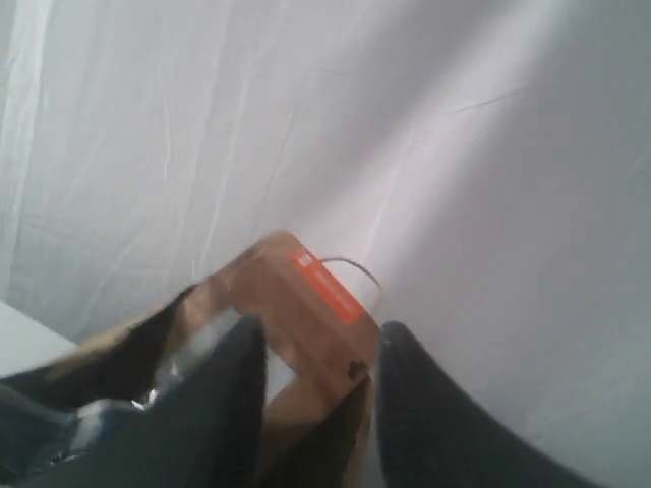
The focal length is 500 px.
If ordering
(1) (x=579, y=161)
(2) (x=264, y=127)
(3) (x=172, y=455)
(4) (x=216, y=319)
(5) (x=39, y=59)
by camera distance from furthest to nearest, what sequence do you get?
(5) (x=39, y=59) → (2) (x=264, y=127) → (1) (x=579, y=161) → (4) (x=216, y=319) → (3) (x=172, y=455)

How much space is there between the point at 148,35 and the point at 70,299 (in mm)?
432

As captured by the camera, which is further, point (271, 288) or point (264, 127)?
point (264, 127)

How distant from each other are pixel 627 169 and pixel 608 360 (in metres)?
0.195

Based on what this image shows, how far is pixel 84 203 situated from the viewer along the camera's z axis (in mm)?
752

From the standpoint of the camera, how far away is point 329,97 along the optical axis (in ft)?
1.907

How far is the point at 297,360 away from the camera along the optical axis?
318mm

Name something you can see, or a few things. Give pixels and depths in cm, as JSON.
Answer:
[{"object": "thin handle", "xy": [355, 264], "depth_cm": 59.8}, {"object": "red label", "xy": [329, 288], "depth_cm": 33.2}, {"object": "bag wall", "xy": [294, 305], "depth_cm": 33.1}]

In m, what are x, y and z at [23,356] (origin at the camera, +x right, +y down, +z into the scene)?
(-0.350, 0.157, 0.590)

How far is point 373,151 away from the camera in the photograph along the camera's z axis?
1.873 ft

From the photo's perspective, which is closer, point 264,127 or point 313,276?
point 313,276

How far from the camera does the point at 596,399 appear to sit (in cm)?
52.7

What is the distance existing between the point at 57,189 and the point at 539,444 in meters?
0.822

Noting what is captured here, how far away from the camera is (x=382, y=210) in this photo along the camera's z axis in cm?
57.6

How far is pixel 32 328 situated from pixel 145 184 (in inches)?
9.13

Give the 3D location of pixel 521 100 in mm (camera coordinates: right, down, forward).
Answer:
(193, -119, 494)

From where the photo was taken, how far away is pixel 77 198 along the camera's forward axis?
0.755 m

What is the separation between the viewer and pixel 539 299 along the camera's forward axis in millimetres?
526
